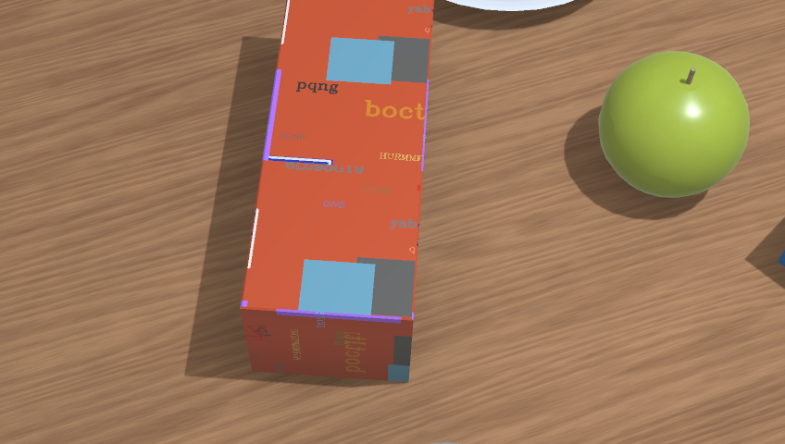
In camera coordinates, the box seen at (341, 192) has a depth of 541 millimetres.
In the real scene, the spot at pixel (542, 412) and the box seen at (341, 192) are separated by 138 millimetres, point to point.
The spot at pixel (10, 87) sits 651 millimetres from the camera.
Going straight from the spot at pixel (652, 172) to the spot at pixel (460, 107) covers 118 millimetres.
Measured from the camera, the spot at pixel (652, 172) is 581 millimetres away.
For the spot at pixel (460, 107) versus the spot at pixel (376, 183), the deeper object is the spot at pixel (460, 107).
From the lens, the spot at pixel (542, 412) is about 558 millimetres away.
The spot at pixel (310, 334) is at a depth of 527 millimetres.
